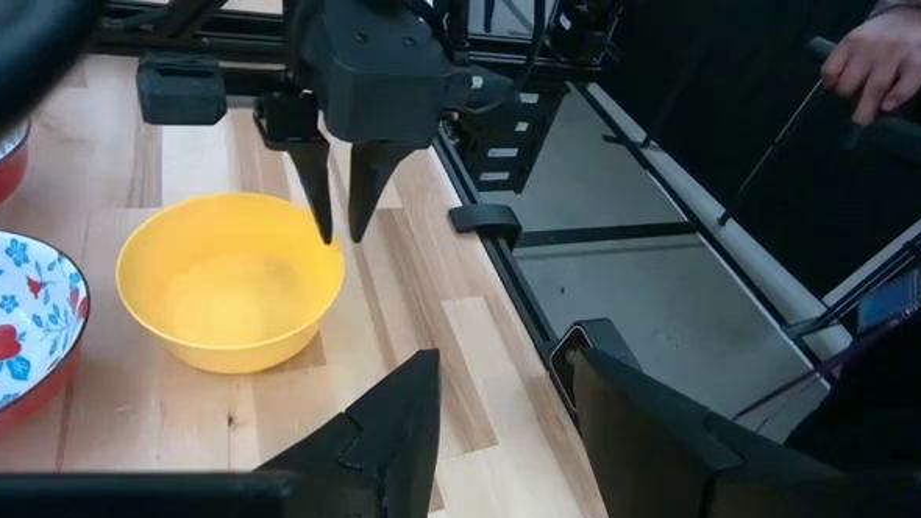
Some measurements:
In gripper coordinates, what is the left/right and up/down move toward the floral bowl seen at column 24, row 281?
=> Left 24.2cm; down 3.1cm
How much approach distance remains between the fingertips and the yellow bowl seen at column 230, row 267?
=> Approximately 22.2cm
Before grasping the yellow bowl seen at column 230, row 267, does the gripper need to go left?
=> Yep
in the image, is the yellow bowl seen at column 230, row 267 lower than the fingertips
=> Nope
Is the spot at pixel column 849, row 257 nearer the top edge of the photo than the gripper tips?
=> Yep
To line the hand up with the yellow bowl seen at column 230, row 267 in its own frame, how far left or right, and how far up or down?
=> Left 16.9cm; down 4.7cm
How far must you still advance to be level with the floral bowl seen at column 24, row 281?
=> Approximately 14.8cm
